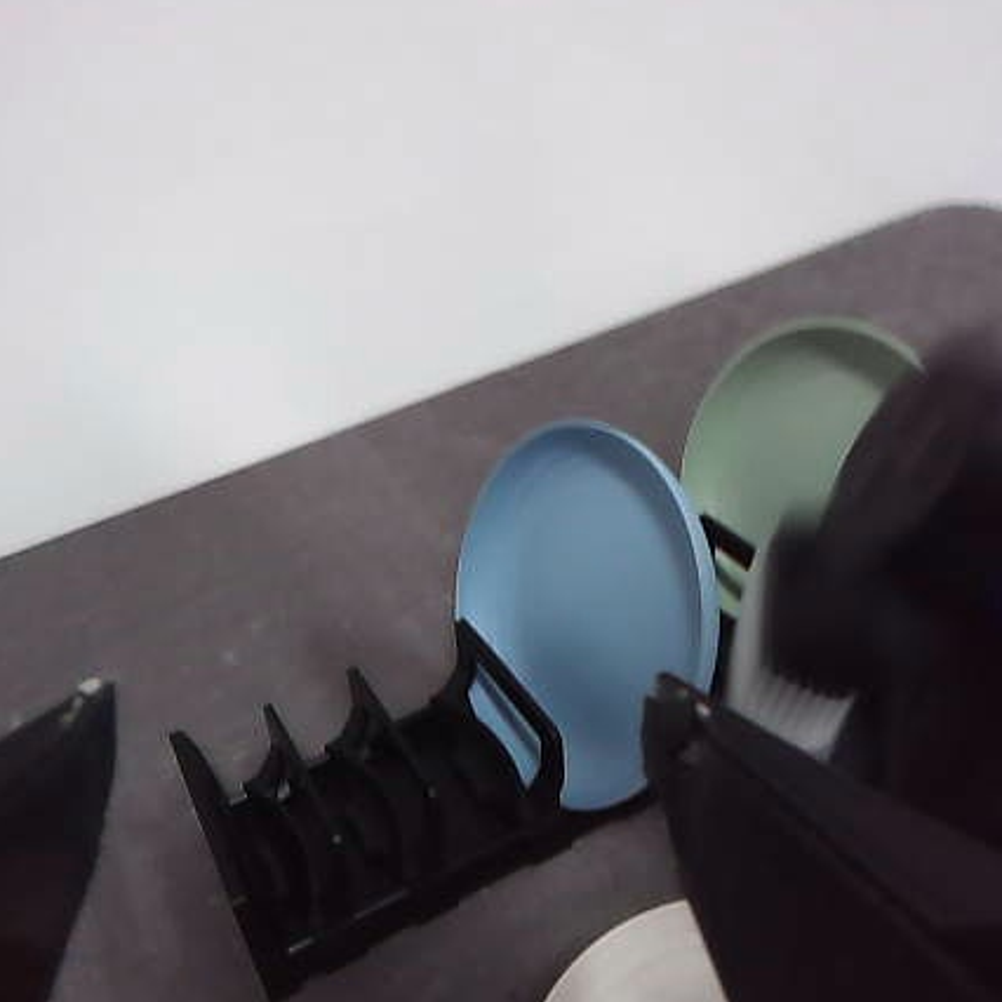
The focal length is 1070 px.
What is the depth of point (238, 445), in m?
0.913
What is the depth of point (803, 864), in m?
0.094
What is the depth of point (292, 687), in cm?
69.1
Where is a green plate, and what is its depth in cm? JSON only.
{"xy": [784, 408], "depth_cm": 62.0}
